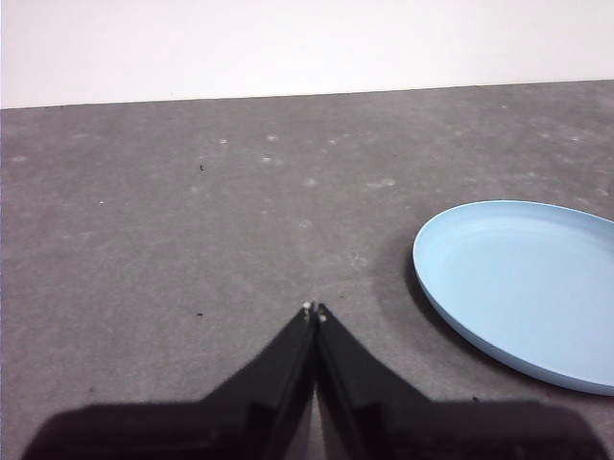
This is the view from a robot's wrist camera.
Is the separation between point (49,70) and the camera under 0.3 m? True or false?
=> false
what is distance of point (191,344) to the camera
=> ~0.279 m
